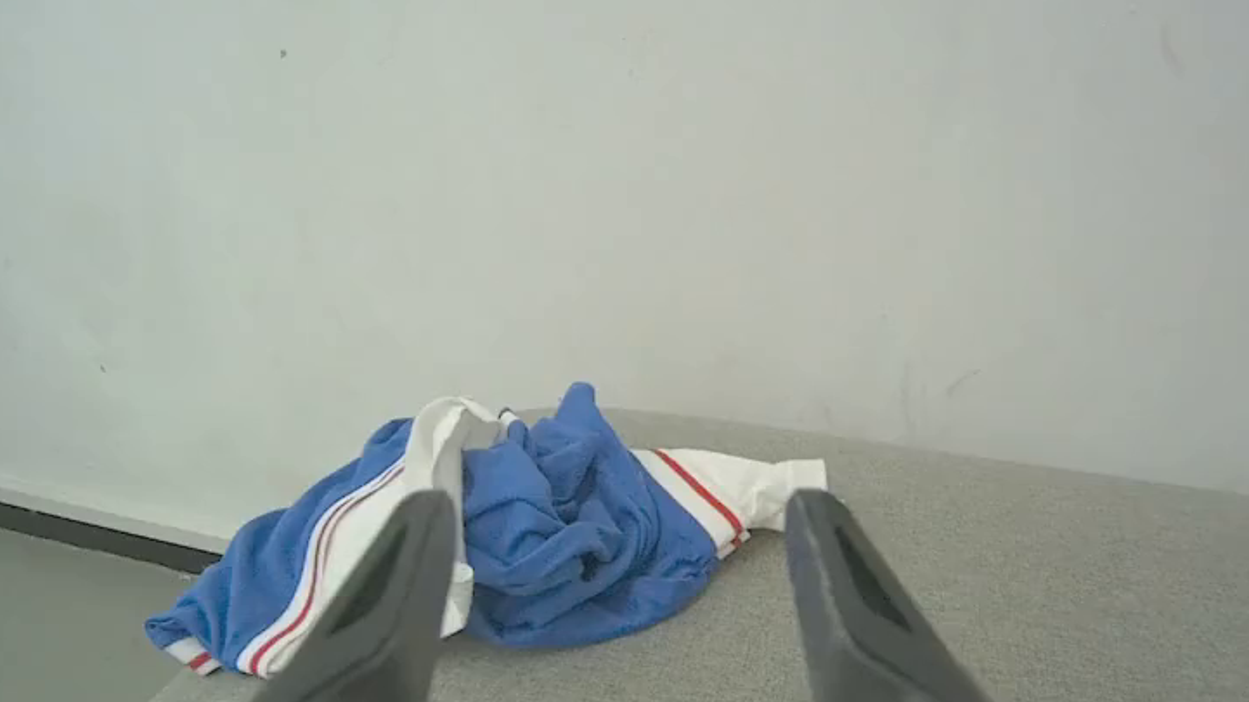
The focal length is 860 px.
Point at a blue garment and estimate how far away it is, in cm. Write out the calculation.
Location: (589, 552)
Edges: (500, 442), (622, 635)
Span in pixels = √((622 − 500)² + (635 − 442)²) = 228 px
True span ≈ 9.6 cm
Depth = focal length × true span / span in pixels = 860 × 9.6 / 228 = 36.2 cm
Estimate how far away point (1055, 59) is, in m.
0.543
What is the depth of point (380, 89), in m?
0.696
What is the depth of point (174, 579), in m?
1.051
